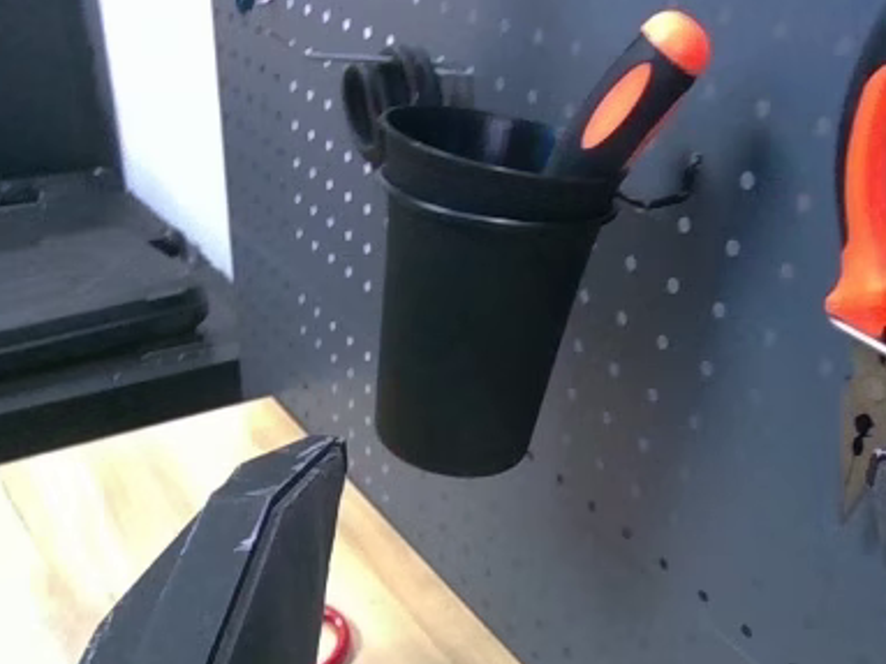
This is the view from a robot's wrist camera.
Exceeds 0.01 meters in width: the orange-black screwdriver at [669, 54]?
yes
Longest side of the orange-black screwdriver at [669, 54] — how long?
0.056 meters
